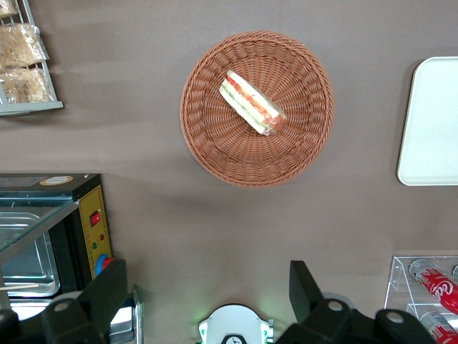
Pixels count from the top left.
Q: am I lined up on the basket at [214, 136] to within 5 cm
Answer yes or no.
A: No
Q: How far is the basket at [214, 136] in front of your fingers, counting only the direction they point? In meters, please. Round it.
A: Approximately 0.44 m
